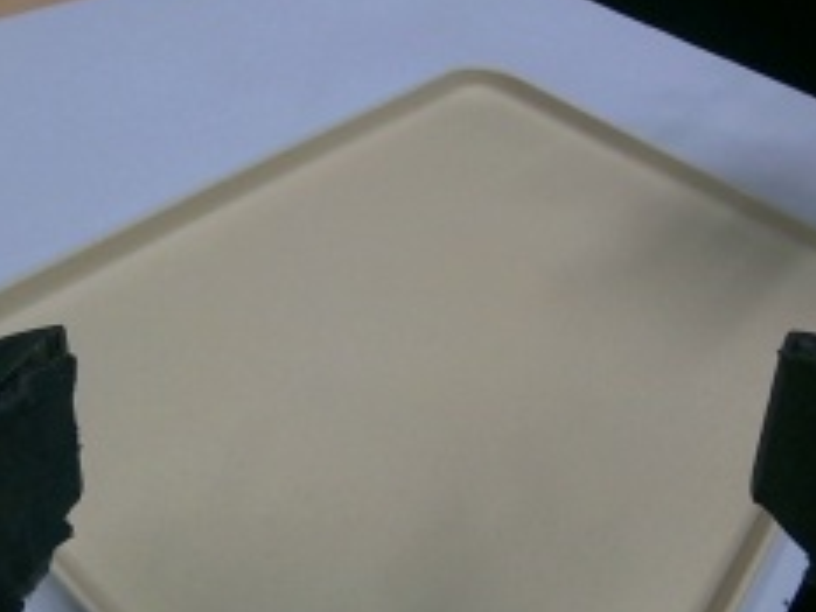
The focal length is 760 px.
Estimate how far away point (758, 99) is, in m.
0.514
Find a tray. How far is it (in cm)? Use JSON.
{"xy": [425, 344], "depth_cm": 31.0}
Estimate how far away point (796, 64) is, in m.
0.869
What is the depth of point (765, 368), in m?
0.327
